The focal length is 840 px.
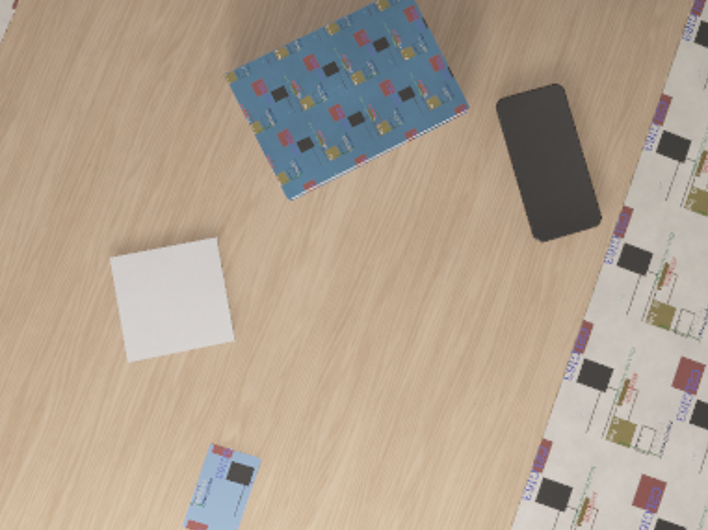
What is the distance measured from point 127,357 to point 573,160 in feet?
1.641

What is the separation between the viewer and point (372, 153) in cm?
85.2

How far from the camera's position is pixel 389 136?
0.851m

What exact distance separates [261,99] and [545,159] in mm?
302

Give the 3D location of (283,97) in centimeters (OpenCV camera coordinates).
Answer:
(-7.1, -17.0, 85.3)

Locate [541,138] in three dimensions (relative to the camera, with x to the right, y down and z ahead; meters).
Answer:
(0.199, -0.134, 0.870)

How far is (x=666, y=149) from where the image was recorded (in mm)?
1797

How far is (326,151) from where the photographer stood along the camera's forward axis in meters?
0.854

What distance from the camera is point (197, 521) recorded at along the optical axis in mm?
901

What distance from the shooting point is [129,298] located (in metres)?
0.891

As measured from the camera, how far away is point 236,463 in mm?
898

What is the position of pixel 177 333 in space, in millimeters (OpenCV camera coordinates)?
(-176, 67, 891)

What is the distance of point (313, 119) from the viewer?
0.853 m

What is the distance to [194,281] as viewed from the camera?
889 mm
